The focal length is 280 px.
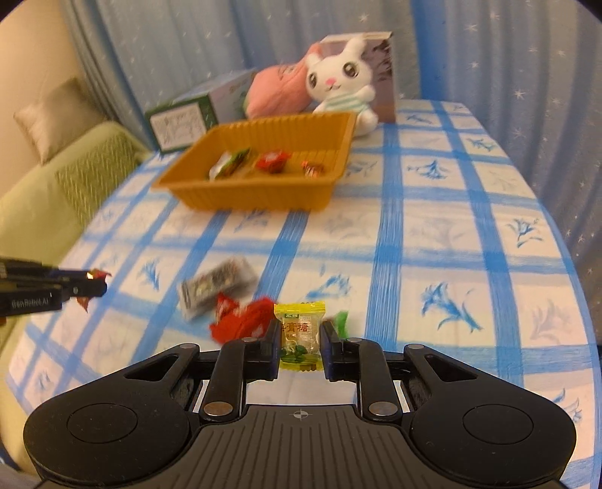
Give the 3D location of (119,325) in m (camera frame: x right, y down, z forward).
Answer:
(-0.225, 0.081, 0.292)

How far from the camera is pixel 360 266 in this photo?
284 mm

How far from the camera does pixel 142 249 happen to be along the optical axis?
15.00 inches

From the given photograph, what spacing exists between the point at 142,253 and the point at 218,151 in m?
0.23

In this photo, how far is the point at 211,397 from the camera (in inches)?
2.39

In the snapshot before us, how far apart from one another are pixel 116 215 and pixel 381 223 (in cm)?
48.8

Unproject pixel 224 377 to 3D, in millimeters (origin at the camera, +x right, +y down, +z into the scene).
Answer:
(-20, 32, 70)

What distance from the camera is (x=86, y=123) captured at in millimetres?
1026

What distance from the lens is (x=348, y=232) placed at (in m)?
0.32

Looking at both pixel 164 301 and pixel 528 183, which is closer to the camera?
pixel 164 301

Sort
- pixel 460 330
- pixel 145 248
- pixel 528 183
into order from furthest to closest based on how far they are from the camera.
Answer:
pixel 528 183, pixel 145 248, pixel 460 330

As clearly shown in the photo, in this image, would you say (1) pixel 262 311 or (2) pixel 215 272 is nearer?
(1) pixel 262 311

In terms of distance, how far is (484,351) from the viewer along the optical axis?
19.4 centimetres

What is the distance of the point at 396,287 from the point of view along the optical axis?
257 millimetres

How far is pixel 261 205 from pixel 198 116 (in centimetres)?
33.2

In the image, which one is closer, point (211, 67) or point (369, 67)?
point (369, 67)

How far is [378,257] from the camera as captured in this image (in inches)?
11.28

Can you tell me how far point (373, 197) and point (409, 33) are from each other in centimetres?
50.8

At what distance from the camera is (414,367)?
7.5cm

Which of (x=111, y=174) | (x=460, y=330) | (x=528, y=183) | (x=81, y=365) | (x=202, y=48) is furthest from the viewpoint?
(x=111, y=174)

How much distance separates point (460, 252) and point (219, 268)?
0.850 ft

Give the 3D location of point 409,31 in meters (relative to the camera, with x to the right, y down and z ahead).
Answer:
(0.264, -0.549, 0.468)

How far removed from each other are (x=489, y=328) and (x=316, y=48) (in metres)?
0.55
